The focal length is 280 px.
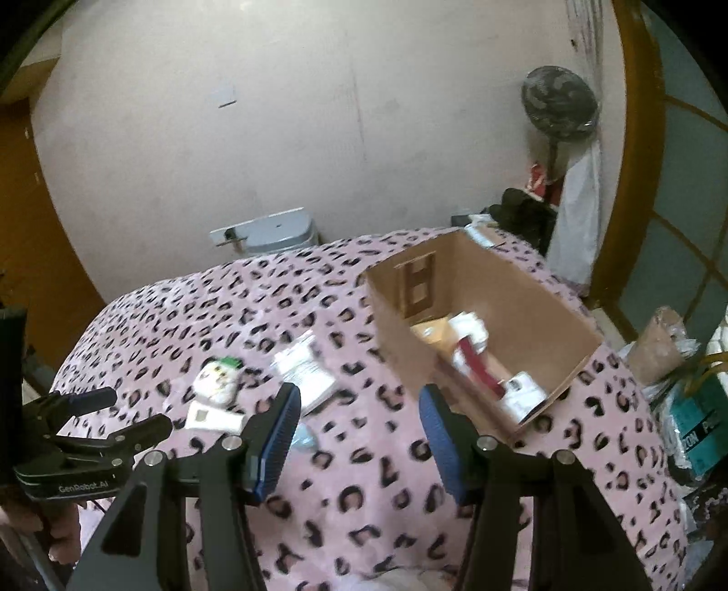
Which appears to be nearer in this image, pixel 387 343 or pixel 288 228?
pixel 387 343

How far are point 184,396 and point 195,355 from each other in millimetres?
88

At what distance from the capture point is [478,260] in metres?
0.331

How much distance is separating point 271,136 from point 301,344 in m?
1.035

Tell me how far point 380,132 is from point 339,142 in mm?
182

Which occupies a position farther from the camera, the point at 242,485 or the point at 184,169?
the point at 184,169

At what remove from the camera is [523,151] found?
1065 millimetres

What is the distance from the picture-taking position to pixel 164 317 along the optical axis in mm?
582

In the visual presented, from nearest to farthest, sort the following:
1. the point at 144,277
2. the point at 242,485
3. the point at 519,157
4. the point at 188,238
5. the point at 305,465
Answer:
the point at 242,485 → the point at 305,465 → the point at 519,157 → the point at 188,238 → the point at 144,277

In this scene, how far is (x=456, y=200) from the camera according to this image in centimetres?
126.4

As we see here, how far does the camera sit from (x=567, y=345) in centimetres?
24.1

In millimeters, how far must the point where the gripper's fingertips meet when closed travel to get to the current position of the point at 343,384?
271

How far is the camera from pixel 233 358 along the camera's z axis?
0.425 metres

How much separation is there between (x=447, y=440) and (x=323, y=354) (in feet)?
1.185

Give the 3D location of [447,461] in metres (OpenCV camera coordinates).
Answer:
(0.029, 0.048, 0.079)

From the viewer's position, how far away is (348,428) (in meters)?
0.343

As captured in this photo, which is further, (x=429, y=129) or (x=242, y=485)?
(x=429, y=129)

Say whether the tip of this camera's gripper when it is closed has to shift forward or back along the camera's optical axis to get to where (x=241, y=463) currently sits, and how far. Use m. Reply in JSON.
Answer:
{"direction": "back", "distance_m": 0.057}

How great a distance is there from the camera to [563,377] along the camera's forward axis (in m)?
0.254

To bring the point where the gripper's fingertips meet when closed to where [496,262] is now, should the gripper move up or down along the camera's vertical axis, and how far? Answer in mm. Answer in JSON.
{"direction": "up", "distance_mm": 99}

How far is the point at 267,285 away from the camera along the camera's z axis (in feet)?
2.011

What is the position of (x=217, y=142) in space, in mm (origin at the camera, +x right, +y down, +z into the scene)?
(-626, -769, 964)

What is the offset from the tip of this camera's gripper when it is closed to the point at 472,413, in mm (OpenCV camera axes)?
(102, 53, 99)

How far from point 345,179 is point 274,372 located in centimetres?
102.8

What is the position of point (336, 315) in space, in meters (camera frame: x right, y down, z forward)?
(-0.038, 0.002, 0.502)

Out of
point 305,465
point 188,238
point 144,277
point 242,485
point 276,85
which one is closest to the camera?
point 242,485

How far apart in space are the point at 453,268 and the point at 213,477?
1.244ft
